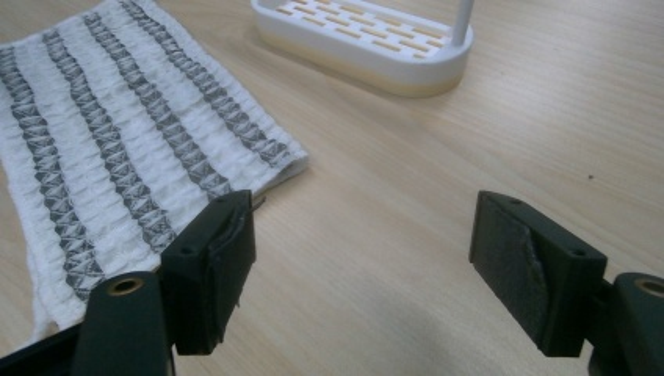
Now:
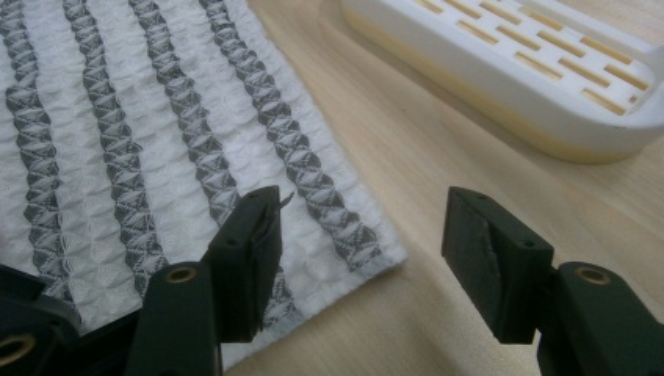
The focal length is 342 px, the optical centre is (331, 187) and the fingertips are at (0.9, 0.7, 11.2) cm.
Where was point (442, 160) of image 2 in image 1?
[332, 108]
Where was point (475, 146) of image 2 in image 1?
[354, 99]
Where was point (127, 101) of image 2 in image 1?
[106, 102]
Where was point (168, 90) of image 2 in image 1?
[137, 92]
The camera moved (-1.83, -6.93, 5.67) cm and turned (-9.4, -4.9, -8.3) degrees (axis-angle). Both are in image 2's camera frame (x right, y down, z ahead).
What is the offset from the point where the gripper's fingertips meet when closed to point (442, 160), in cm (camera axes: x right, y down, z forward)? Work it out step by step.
Match in image 1: (332, 108)
Lens distortion: small
With the camera's turn undone = (332, 108) rotated by (9.4, 4.9, 8.3) degrees = (378, 49)
Disparity in y = 49 - 160 = -111 px
Pixels from centre = 49 - 187 = -138 px
Depth = (focal length * move down - pixels from centre * move ahead) / disparity = (342 * (-6.93) - (-138) * 5.67) / (-111) = (-2370.06 - (-782.46)) / (-111) = -1587.6 / (-111) = 14.3 cm
Right of the camera = (x - centre x) * depth / focal length = (442 - 331) * 14.3 / 342 = 4.6 cm
Down from the camera = (y - centre y) * depth / focal length = (160 - 187) * 14.3 / 342 = -1.1 cm
Offset = (right, down, depth) - fingertips = (4.6, -1.1, 14.3) - (0.9, 0.7, 11.2) = (3.7, -1.8, 3.1) cm
Is that point where the fingertips would close? no
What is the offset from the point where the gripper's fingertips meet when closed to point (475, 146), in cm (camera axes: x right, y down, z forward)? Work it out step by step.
Match in image 1: (354, 99)
Lens distortion: small
With the camera's turn undone = (354, 99) rotated by (9.4, 4.9, 8.3) degrees = (403, 42)
Disparity in y = 42 - 146 = -104 px
Pixels from centre = 42 - 187 = -145 px
Depth = (focal length * move down - pixels from centre * move ahead) / disparity = (342 * (-6.93) - (-145) * 5.67) / (-104) = (-2370.06 - (-822.15)) / (-104) = -1547.91 / (-104) = 14.9 cm
Right of the camera = (x - centre x) * depth / focal length = (475 - 331) * 14.9 / 342 = 6.3 cm
Down from the camera = (y - centre y) * depth / focal length = (146 - 187) * 14.9 / 342 = -1.8 cm
Offset = (right, down, depth) - fingertips = (6.3, -1.8, 14.9) - (0.9, 0.7, 11.2) = (5.4, -2.5, 3.7) cm
Is that point where the fingertips would close? no
